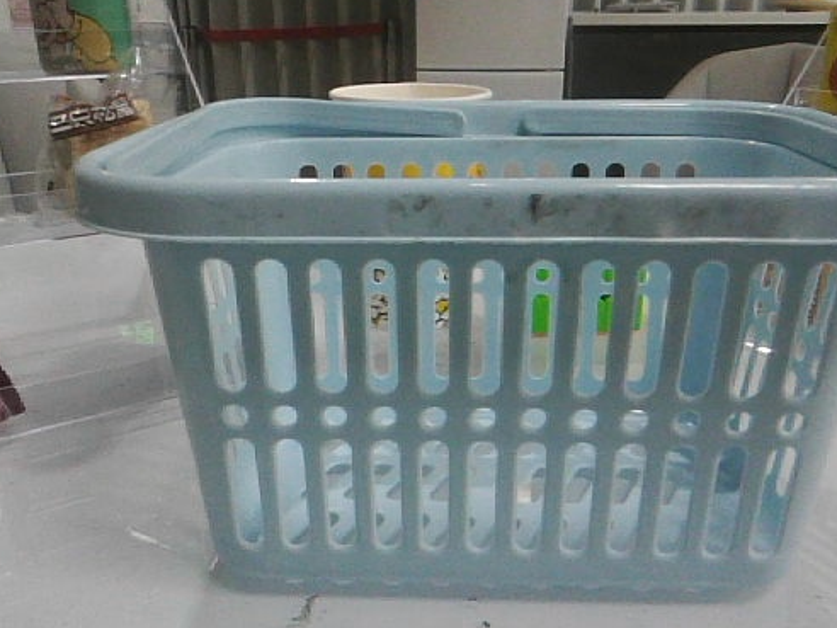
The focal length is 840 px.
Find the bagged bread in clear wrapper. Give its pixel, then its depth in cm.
(79, 125), 54.4 cm
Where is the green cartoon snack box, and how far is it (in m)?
(80, 26), 0.586 m
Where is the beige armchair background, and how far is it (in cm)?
(778, 74), 163.0 cm
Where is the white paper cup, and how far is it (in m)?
(421, 91), 0.678 m
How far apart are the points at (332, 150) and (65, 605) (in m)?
0.270
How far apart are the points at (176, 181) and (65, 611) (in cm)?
19.8
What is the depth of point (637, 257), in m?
0.284
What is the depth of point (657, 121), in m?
0.459
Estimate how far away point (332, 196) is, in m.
0.262
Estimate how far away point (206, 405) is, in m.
0.323
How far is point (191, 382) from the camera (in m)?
0.322
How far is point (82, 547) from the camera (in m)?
0.397
